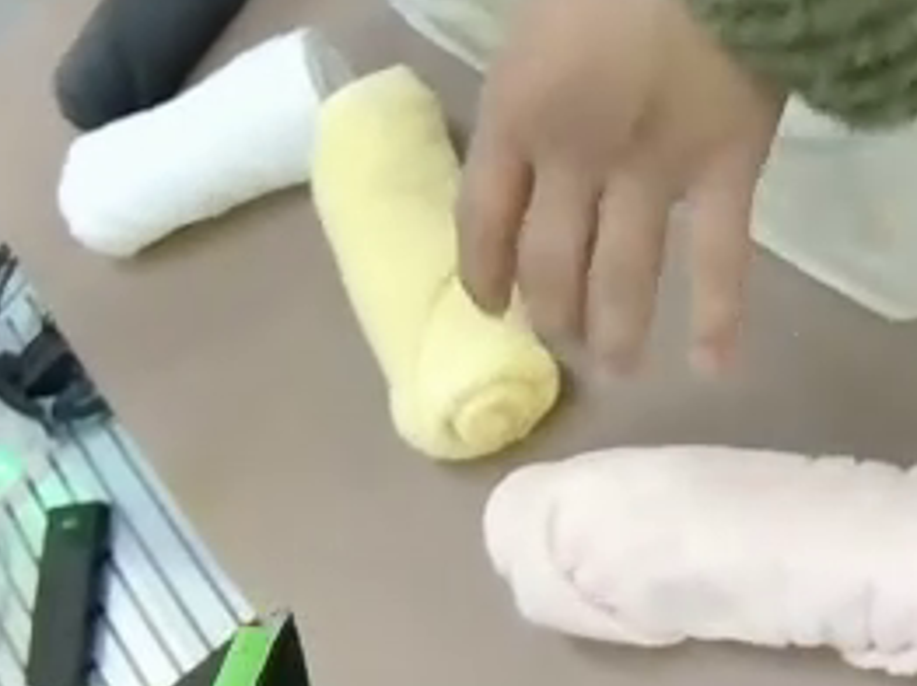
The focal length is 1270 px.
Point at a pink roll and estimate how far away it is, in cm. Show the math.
Position in the image: (656, 547)
Opposite edges: (739, 640), (757, 452)
Span in the image = √((757 − 739)² + (640 − 452)²) = 189 px
Real span ≈ 7.9 cm
Distance from the camera = focal length × real span / span in the image = 1270 × 7.9 / 189 = 53.1 cm
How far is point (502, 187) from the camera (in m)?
0.394
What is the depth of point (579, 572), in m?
0.522
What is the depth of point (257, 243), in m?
0.787
